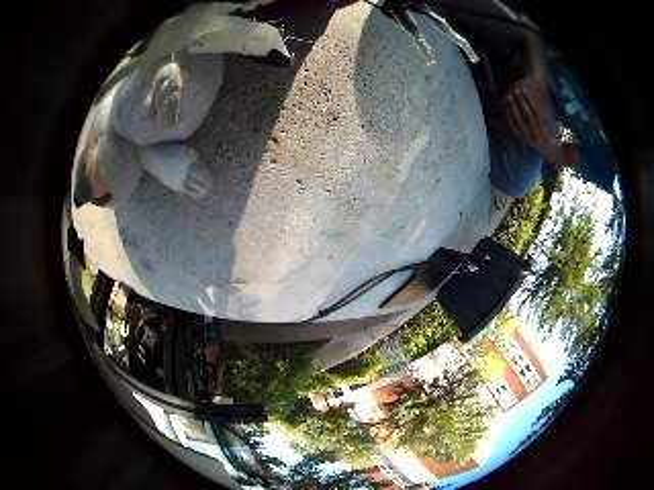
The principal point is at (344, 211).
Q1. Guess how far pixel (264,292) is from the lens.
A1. approximately 19.8 centimetres

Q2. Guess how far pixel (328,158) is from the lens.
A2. approximately 13.0 centimetres

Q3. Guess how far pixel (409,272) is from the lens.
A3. approximately 35.8 centimetres

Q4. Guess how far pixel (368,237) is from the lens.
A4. approximately 21.2 centimetres

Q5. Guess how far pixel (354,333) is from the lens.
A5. approximately 211.1 centimetres

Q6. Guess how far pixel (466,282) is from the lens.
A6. approximately 58.2 centimetres

